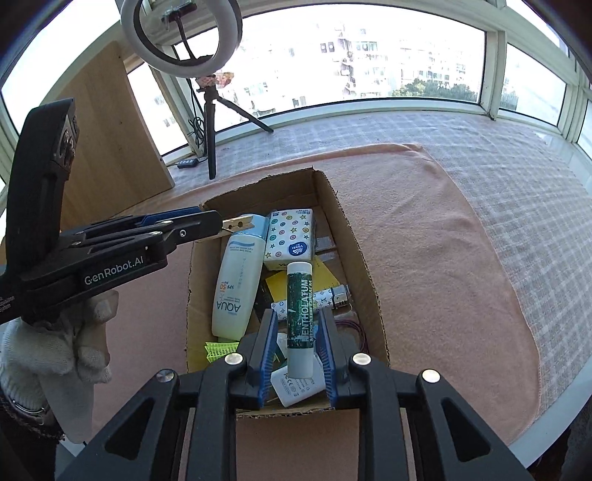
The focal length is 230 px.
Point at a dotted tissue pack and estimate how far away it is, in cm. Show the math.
Pixel: (291, 234)
Endpoints: (266, 239), (313, 239)
Size in the image = 313 − 266 = 47 px
Real size ≈ 5.5 cm
Distance from the camera = focal length × real size / size in the image = 230 × 5.5 / 47 = 26.9 cm
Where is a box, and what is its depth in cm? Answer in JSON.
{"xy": [307, 187], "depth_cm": 29.8}
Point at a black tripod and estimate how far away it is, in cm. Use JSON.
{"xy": [210, 94], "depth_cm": 34.6}
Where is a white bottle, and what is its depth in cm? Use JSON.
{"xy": [241, 266], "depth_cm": 23.7}
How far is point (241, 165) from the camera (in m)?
0.44
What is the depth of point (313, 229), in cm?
26.8
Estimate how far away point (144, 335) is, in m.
0.27
